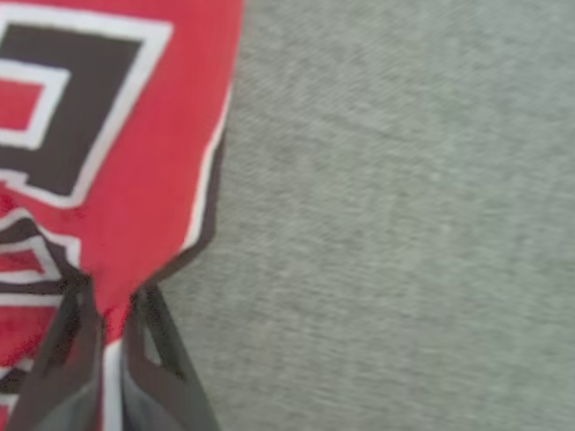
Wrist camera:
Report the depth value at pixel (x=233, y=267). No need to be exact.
Pixel (x=233, y=267) sits about 4 inches away.

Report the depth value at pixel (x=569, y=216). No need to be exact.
Pixel (x=569, y=216) sits about 5 inches away.

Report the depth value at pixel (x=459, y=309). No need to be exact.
Pixel (x=459, y=309) sits about 5 inches away.

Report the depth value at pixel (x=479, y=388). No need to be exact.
Pixel (x=479, y=388) sits about 5 inches away.

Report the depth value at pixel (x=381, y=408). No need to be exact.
Pixel (x=381, y=408) sits about 4 inches away.

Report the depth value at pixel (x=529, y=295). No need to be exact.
Pixel (x=529, y=295) sits about 5 inches away.

